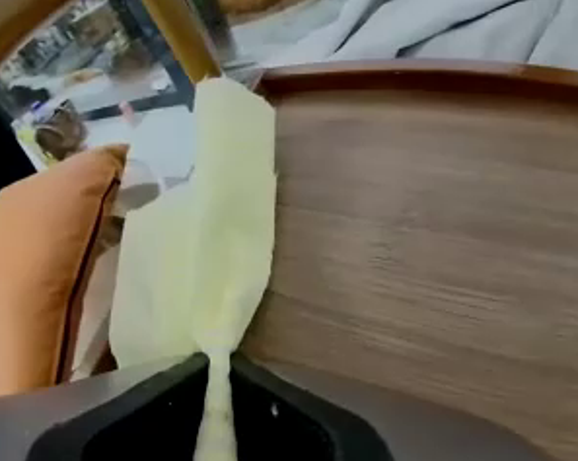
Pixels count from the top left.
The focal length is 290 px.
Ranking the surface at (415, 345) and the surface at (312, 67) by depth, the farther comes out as the surface at (312, 67).
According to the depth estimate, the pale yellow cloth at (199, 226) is 11.8 cm from the camera.
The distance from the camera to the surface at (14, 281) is 29.4 cm.
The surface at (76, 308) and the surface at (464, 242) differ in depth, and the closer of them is the surface at (464, 242).
